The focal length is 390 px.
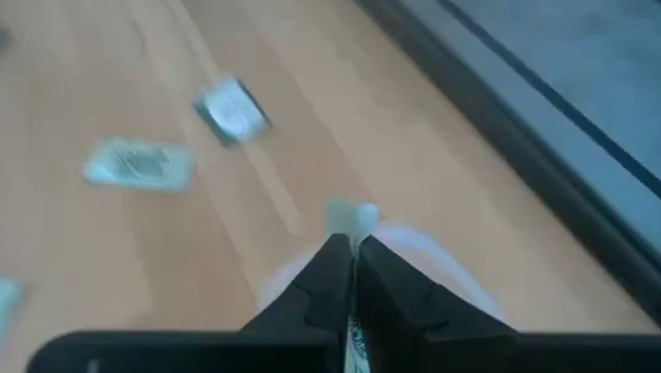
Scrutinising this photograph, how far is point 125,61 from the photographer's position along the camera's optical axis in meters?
0.291

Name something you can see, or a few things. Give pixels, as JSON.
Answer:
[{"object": "blurred bin", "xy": [428, 268]}]

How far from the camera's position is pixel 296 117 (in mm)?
276

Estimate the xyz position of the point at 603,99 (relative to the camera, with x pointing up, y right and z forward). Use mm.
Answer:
(330, 1038, 1531)

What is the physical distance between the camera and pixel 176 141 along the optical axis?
254 mm

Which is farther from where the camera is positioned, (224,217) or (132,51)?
(132,51)

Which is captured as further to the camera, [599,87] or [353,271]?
[599,87]

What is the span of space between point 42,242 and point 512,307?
255 millimetres

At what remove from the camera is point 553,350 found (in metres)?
0.035

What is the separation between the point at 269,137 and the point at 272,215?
0.061m

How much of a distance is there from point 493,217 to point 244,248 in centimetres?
14.8

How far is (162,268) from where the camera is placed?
0.205 m

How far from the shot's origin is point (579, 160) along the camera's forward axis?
25.6 centimetres

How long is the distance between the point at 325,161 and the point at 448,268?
10.0 centimetres

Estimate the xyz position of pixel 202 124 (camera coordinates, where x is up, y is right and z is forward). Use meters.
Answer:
(0.042, -0.087, 0.264)

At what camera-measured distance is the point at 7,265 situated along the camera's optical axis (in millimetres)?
197

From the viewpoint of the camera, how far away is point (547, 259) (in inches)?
8.88
